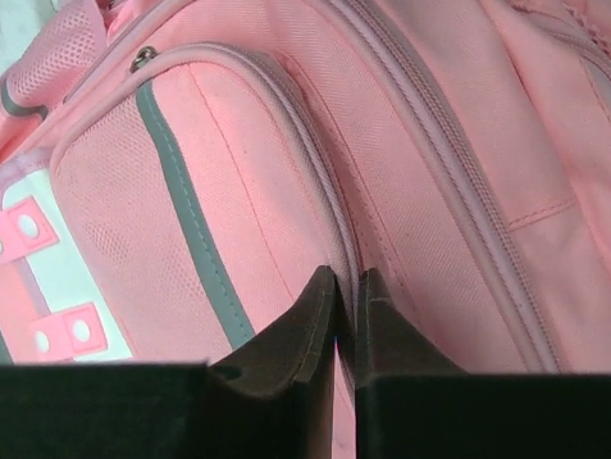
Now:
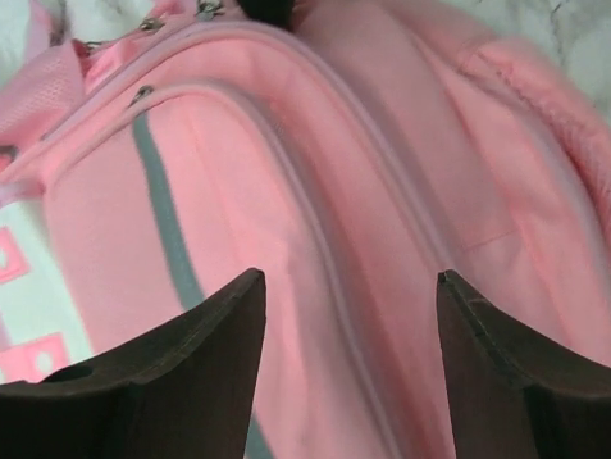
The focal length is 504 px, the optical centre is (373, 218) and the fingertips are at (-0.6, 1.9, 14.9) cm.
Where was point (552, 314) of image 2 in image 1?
out of view
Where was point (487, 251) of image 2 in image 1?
[539, 229]
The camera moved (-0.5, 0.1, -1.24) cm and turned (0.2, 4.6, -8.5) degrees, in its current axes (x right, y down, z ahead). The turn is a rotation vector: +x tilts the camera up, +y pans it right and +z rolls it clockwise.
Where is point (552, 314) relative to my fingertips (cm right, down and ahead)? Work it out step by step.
Same point in image 1: out of view, so can't triangulate
Estimated depth ≈ 18.3 cm
Right of the camera = (x - centre x) × depth / focal length = (552 - 373) × 18.3 / 504 = 6.5 cm
Down from the camera = (y - centre y) × depth / focal length = (314 - 218) × 18.3 / 504 = 3.5 cm
Offset = (right, down, depth) - fingertips = (6.5, 3.5, 18.3) - (-0.6, 1.9, 14.9) = (7.1, 1.6, 3.4) cm
Would closing now pinch that exact spot? no
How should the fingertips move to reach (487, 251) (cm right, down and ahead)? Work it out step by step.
Same point in image 1: (539, 229)
Lens distortion: small
Corrected for the turn = (539, 229) rotated by (-0.2, -4.6, 8.5) degrees = (492, 251)
Shift in x = 492 - 487 = 5 px, too small to triangulate
Estimated depth ≈ 18.2 cm
Right of the camera = (x - centre x) × depth / focal length = (487 - 373) × 18.2 / 504 = 4.1 cm
Down from the camera = (y - centre y) × depth / focal length = (251 - 218) × 18.2 / 504 = 1.2 cm
Offset = (right, down, depth) - fingertips = (4.1, 1.2, 18.2) - (-0.6, 1.9, 14.9) = (4.7, -0.7, 3.3) cm
Would closing now pinch that exact spot? no
